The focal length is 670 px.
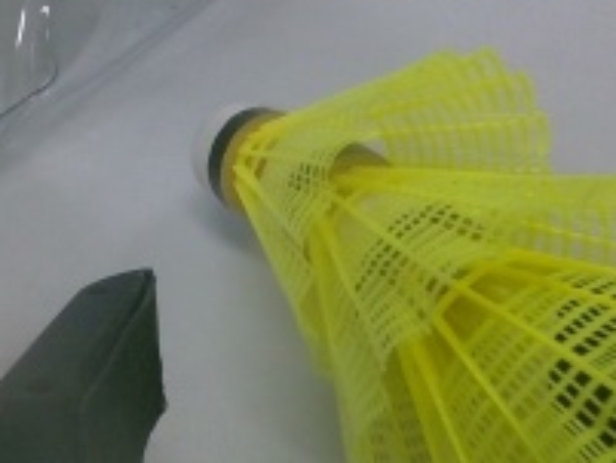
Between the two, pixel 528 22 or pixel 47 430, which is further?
pixel 528 22

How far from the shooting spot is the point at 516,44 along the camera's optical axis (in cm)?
20.5

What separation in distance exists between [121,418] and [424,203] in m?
0.05

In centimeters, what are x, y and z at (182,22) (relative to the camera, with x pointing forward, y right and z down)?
(24.0, -4.5, -7.4)

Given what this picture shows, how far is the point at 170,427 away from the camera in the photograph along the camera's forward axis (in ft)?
0.45

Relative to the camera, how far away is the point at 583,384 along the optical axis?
7.5 centimetres

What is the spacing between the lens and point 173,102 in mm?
210

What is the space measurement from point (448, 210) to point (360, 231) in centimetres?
1.9

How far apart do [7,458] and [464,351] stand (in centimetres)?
5.4

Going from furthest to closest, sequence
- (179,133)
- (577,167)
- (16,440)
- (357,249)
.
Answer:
(179,133), (577,167), (357,249), (16,440)

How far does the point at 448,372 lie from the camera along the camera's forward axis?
85mm

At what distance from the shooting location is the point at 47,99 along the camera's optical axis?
0.22 meters

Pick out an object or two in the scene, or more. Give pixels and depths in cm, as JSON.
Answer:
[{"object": "shuttlecock", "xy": [504, 320], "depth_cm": 8.3}]

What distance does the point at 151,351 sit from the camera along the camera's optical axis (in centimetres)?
9.5

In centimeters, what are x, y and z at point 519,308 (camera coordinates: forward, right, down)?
(8.4, 2.7, 1.0)

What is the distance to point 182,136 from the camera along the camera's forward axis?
19.8 cm

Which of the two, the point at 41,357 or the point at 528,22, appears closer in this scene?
the point at 41,357

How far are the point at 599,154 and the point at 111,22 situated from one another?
6.86 inches
